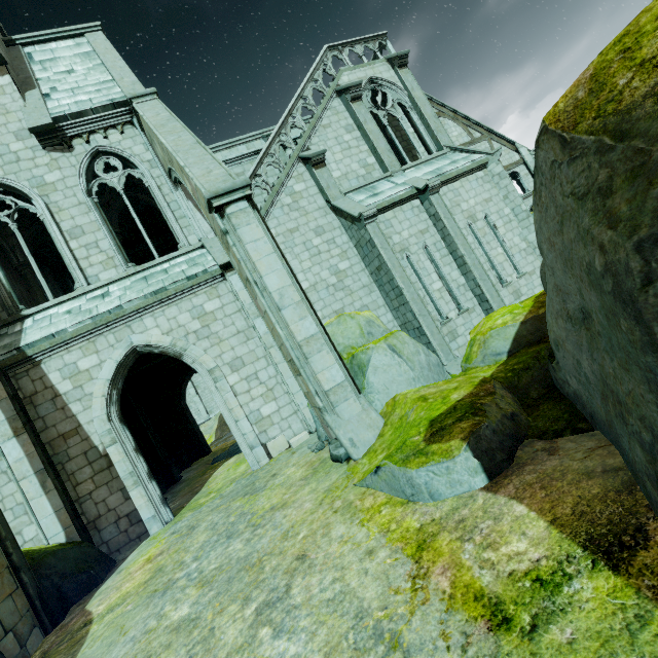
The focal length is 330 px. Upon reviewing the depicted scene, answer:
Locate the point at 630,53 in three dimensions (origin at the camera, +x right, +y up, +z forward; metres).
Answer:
(1.91, 1.74, 2.08)

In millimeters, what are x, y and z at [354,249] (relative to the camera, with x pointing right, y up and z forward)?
(1022, 3234, 13352)

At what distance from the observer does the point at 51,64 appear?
12586mm

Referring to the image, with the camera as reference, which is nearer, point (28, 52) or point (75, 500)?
point (75, 500)

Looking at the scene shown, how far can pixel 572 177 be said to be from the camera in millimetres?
2379

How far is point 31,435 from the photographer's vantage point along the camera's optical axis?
8227 millimetres

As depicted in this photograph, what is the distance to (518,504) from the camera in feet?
9.72

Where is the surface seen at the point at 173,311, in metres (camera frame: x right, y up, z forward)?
(-4.69, 0.54, 9.91)

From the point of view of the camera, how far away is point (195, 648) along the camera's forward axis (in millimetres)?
3443

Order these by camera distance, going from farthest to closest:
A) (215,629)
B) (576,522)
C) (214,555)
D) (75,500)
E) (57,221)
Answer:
(57,221), (75,500), (214,555), (215,629), (576,522)

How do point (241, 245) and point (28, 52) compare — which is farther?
point (28, 52)

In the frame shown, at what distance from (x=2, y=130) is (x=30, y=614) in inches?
518

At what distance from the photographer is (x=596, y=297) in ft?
7.83

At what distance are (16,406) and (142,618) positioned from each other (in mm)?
6670

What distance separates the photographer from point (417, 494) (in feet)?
12.4

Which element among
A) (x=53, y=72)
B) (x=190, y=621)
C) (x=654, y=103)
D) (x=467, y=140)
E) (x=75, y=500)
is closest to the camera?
(x=654, y=103)

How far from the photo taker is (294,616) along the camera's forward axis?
123 inches

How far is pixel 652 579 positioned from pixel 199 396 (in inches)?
1827

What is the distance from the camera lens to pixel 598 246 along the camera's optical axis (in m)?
2.03

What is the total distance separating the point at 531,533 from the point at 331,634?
71.6 inches

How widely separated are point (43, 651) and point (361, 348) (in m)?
7.61

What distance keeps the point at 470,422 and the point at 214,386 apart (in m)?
7.75
